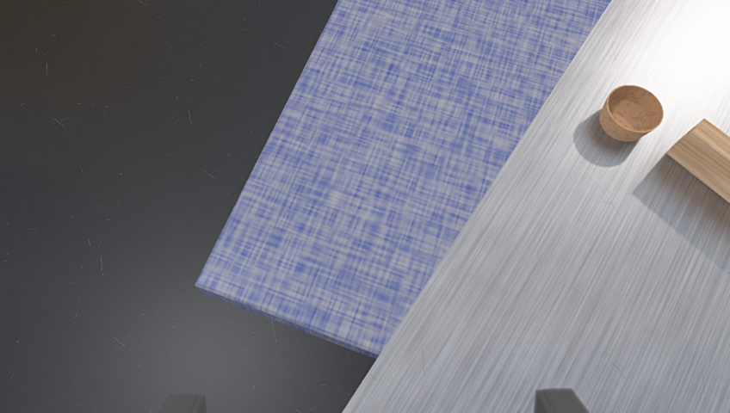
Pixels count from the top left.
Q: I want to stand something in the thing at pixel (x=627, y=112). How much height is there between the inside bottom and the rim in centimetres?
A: about 1.3 centimetres
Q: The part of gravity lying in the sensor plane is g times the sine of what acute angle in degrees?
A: about 23°
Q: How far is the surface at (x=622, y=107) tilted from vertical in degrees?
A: about 90°
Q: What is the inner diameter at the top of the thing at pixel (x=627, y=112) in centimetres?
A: about 3.6 centimetres
